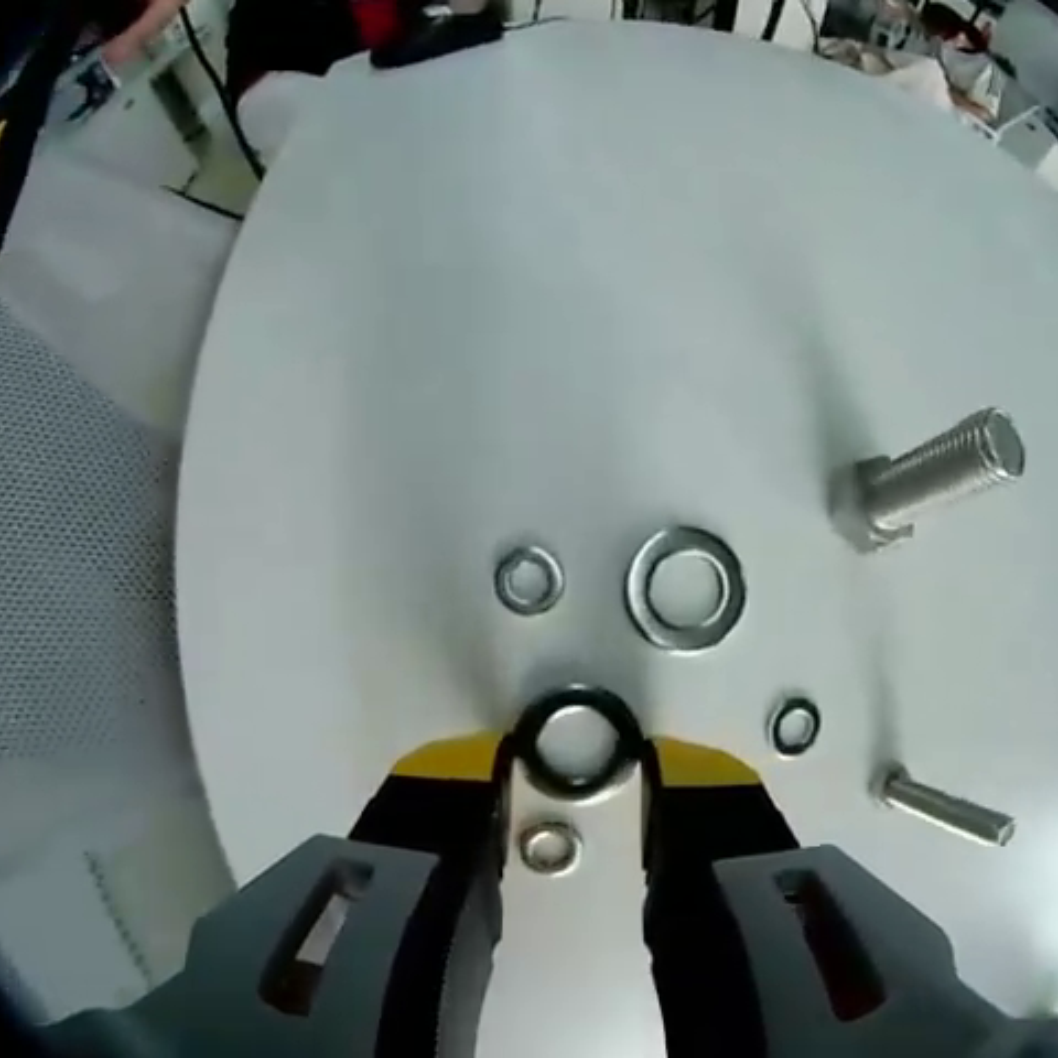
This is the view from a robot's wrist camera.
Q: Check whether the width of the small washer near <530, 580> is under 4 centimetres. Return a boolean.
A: true
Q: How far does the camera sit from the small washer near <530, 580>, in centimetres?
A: Approximately 13 centimetres.
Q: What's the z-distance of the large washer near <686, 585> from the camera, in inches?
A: Roughly 5 inches from the viewpoint.
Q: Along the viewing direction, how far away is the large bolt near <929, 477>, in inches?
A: 3 inches from the camera.
